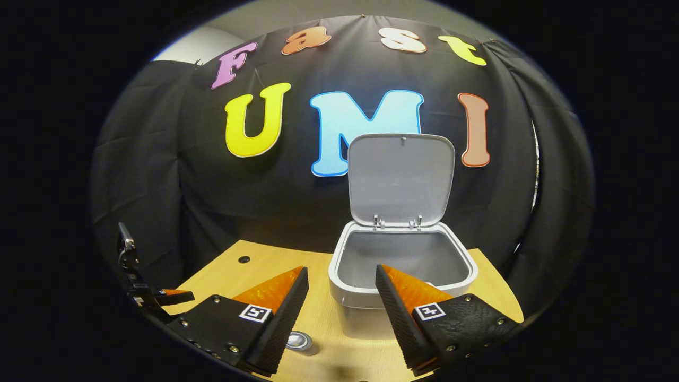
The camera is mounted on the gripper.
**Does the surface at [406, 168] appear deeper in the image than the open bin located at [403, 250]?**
No

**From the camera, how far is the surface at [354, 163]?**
27.6 cm

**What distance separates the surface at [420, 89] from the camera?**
38.9 cm

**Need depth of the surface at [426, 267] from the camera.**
31.6 cm

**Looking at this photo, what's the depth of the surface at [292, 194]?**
54.9 cm

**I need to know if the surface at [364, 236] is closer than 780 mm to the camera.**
Yes

